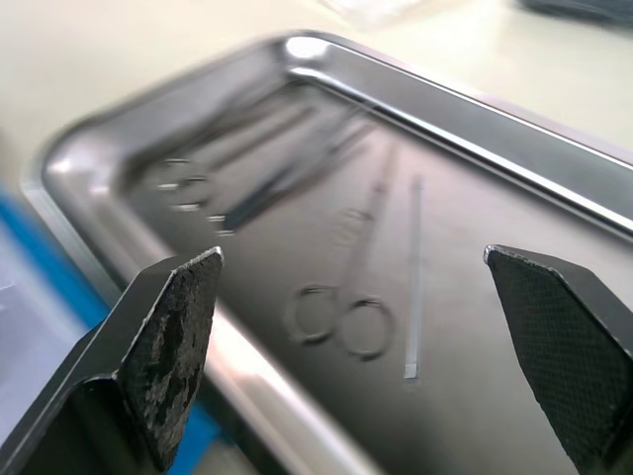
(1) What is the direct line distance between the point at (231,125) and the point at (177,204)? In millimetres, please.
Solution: 71
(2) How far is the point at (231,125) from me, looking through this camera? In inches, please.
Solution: 9.7
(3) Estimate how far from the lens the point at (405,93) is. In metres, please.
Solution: 0.241
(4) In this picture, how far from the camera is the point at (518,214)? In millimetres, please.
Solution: 197
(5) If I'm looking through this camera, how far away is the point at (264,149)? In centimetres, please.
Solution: 23.5
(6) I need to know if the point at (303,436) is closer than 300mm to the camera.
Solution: Yep
